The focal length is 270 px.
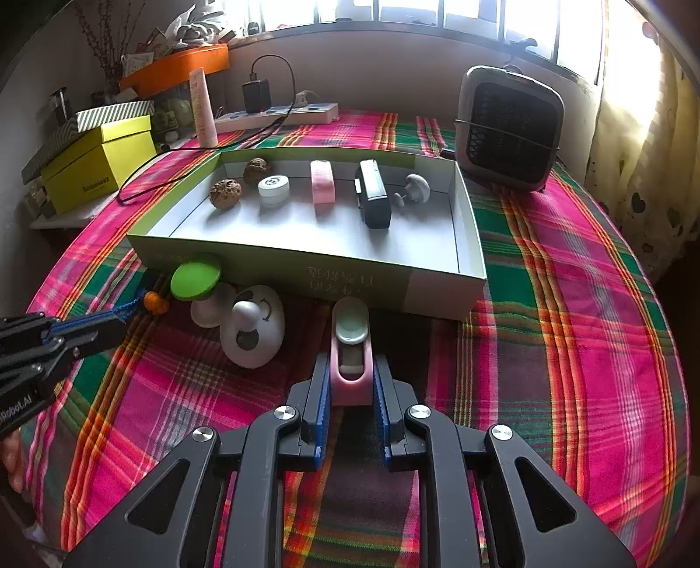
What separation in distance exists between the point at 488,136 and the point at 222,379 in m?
0.311

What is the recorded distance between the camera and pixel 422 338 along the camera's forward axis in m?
0.139

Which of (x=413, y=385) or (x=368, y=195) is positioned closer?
(x=413, y=385)

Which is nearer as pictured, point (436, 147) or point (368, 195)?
point (368, 195)

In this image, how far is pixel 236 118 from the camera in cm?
40.3

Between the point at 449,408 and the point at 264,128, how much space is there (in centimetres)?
49.2

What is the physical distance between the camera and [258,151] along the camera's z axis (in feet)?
0.769

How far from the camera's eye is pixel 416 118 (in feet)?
1.424

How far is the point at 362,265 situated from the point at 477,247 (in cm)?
6.5

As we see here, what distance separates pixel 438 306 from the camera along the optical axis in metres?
0.136

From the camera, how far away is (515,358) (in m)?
0.127

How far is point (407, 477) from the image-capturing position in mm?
95

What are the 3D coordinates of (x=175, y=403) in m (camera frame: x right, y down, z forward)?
(-0.093, 0.059, 0.114)

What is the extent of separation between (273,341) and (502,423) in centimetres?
12.0

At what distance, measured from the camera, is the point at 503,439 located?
0.200ft

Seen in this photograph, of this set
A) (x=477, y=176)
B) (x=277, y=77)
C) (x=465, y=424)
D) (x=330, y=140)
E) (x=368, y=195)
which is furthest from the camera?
(x=277, y=77)

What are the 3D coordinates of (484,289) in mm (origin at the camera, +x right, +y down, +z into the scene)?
(89, -3, 159)
